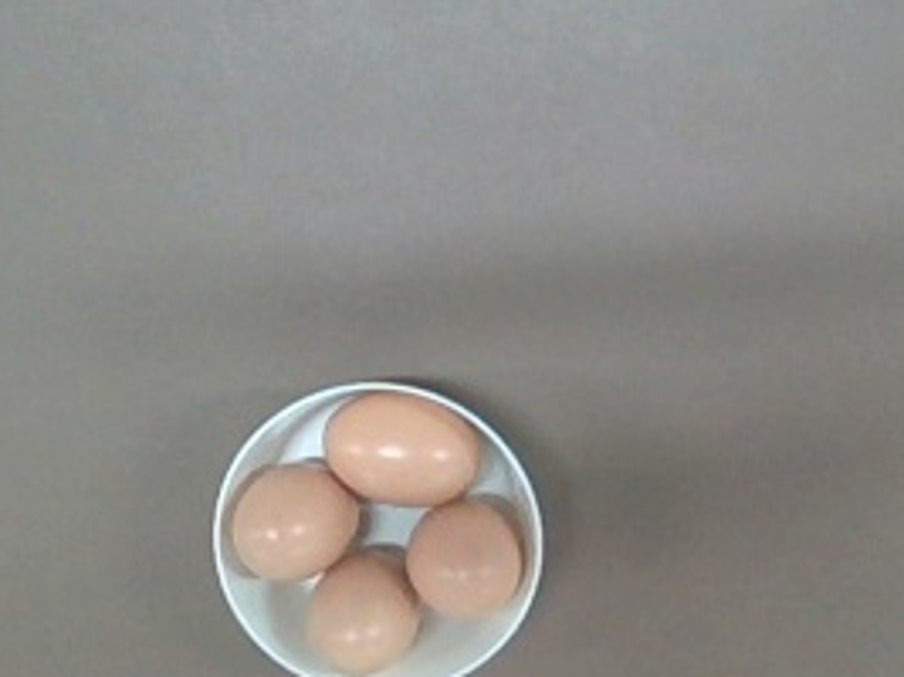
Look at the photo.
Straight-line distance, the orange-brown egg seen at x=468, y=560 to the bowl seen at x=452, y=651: 1.5 in.
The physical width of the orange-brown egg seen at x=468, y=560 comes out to 1.6 in.
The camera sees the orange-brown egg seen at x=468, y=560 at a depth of 18.6 in.
